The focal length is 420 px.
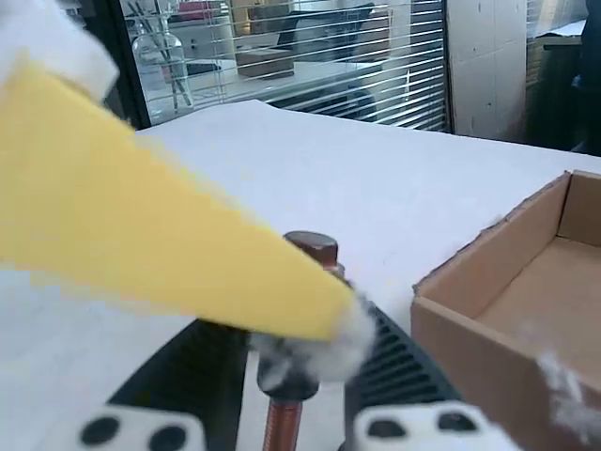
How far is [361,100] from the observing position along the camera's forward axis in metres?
1.062

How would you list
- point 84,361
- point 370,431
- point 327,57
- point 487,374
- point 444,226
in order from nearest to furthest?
1. point 370,431
2. point 487,374
3. point 84,361
4. point 444,226
5. point 327,57

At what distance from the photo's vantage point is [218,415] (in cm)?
8.1

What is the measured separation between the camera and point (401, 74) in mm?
1103

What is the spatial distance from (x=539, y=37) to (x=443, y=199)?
51.76 inches

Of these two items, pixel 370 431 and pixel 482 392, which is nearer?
pixel 370 431

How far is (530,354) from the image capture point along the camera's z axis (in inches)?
5.11

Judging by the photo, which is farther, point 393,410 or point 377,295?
point 377,295

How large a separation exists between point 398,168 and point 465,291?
20.7 centimetres

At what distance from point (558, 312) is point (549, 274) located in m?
0.031

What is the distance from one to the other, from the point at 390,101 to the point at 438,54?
174mm

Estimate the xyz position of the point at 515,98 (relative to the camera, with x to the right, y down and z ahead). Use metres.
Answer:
(0.672, -0.420, 1.399)

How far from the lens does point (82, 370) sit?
20.3 centimetres

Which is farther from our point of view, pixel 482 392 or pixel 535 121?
pixel 535 121

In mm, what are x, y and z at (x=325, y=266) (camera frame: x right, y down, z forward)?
(4, 11, 117)

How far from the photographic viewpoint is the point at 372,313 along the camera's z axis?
10.9 centimetres

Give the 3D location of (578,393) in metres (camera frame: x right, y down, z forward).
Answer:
(0.077, 0.048, 0.121)

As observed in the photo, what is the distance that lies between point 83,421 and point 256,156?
1.304 ft

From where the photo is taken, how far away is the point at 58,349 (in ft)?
0.716

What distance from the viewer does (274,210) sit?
0.334 metres

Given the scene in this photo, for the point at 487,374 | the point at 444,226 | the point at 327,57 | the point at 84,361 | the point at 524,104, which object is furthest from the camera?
the point at 524,104

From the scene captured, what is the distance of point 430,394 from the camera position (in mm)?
83

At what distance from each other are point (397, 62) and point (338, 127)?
0.665 m
